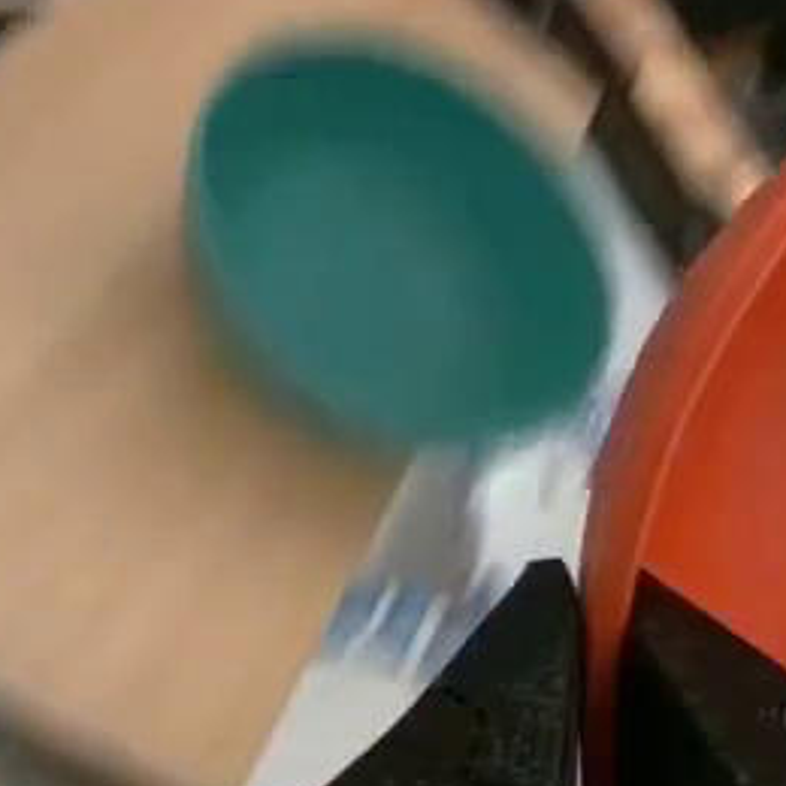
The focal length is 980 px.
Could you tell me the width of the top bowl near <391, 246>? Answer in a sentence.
I'd estimate 15.8 centimetres.

